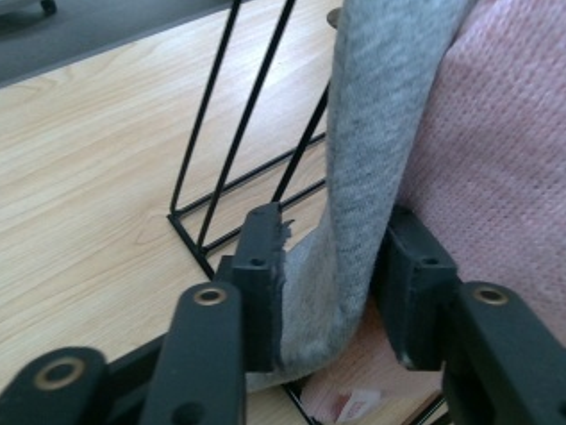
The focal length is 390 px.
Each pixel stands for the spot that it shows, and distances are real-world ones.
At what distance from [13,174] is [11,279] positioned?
77 millimetres

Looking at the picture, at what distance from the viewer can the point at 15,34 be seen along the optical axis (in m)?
1.369

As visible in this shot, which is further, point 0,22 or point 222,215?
point 0,22

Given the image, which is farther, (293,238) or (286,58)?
(286,58)

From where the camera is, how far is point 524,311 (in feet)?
0.203

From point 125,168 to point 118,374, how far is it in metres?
0.202

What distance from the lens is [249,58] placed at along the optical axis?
1.044ft

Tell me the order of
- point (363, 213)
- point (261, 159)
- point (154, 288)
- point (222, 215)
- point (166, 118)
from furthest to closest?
point (166, 118) > point (261, 159) > point (222, 215) > point (154, 288) > point (363, 213)

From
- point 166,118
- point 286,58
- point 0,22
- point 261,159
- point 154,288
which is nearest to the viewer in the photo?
point 154,288

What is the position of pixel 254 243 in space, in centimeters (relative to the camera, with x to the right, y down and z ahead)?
(-0.6, 0.7, 8.6)

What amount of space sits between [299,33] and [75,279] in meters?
0.267

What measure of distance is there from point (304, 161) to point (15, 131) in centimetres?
19.8

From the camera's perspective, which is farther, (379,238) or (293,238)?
(293,238)

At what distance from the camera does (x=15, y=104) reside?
0.281 m

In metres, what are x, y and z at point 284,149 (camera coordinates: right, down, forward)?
(0.001, -0.042, 0.258)

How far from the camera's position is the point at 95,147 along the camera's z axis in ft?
0.841

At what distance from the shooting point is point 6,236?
0.707ft

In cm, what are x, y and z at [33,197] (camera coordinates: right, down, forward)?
(-14.9, -0.9, 23.2)

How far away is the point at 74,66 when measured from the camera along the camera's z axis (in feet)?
1.014

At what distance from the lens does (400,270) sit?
77 mm

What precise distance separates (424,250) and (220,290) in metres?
0.040

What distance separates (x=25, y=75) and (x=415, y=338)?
1.515 metres

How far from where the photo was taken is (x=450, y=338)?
0.069 metres
